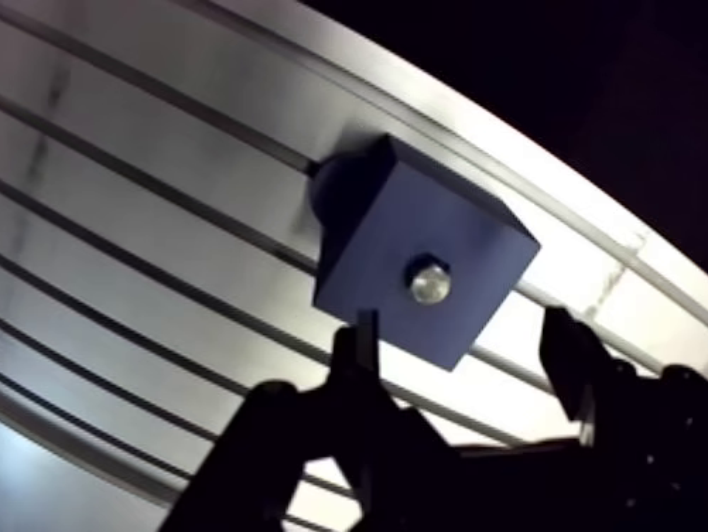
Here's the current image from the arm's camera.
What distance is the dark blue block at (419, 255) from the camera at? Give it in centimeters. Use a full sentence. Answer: The camera is separated from the dark blue block at (419, 255) by 22.8 cm.
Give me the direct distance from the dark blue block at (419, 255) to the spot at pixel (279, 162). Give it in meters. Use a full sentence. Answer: distance from the dark blue block at (419, 255) to the spot at pixel (279, 162) is roughly 0.101 m
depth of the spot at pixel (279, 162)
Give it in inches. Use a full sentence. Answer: Along the camera's viewing axis, the spot at pixel (279, 162) is 11.2 in out.
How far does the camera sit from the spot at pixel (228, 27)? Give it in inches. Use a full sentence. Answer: The spot at pixel (228, 27) is at a depth of 10.1 in.
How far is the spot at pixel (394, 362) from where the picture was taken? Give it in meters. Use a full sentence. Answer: Along the camera's viewing axis, the spot at pixel (394, 362) is 0.332 m out.
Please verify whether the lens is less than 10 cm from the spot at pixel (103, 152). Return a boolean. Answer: False
